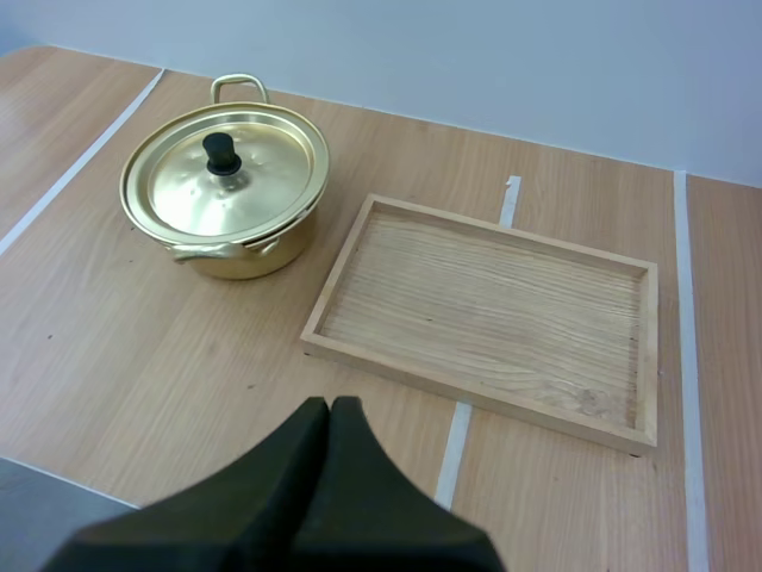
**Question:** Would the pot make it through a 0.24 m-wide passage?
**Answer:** yes

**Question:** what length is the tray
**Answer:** Probably 0.262 m.

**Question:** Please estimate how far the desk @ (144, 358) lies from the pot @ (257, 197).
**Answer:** Estimated: 0.160 m.

